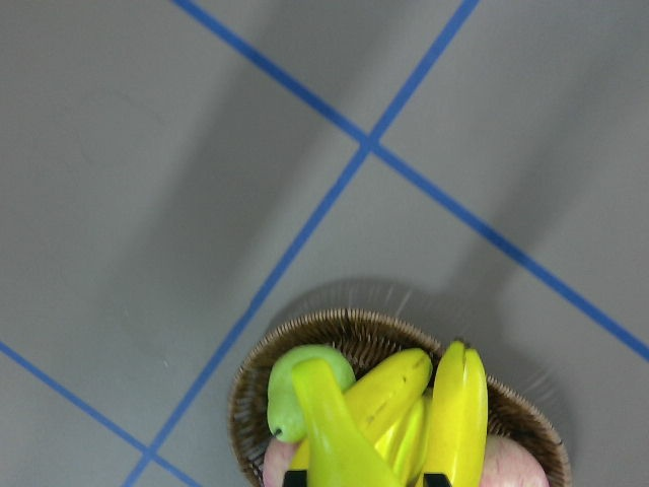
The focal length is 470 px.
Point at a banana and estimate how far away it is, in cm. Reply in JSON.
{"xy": [458, 405], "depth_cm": 34.0}
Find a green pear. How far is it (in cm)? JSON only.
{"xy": [285, 415], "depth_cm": 36.4}
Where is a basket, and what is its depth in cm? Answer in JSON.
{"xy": [368, 337], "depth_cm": 42.0}
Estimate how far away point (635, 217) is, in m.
0.371
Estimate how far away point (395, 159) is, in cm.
38.9
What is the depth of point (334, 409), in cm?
25.8
